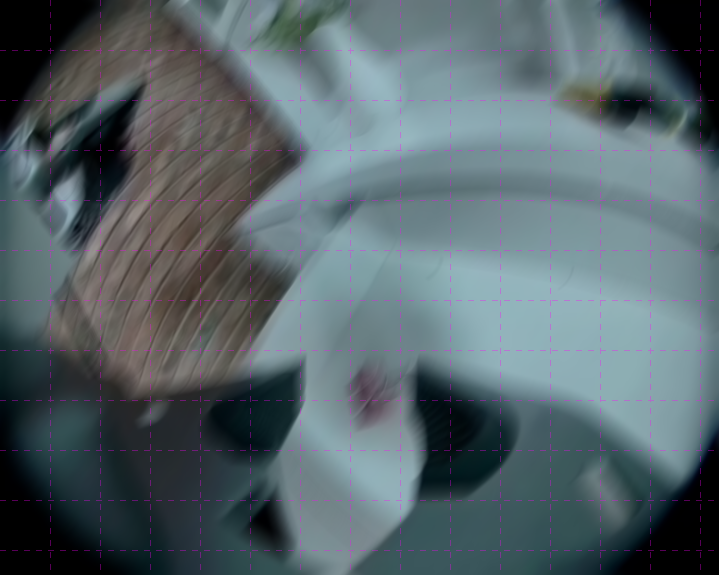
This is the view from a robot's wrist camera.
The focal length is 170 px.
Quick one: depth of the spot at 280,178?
0.569 m from the camera.
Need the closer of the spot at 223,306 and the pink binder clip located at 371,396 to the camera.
Looks like the pink binder clip located at 371,396.
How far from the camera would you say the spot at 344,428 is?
Looks like 0.122 m.
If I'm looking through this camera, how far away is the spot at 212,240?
Roughly 0.450 m.
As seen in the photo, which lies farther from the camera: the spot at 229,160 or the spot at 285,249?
The spot at 229,160 is the farther one.
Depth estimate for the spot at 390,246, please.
It's 0.204 m away.
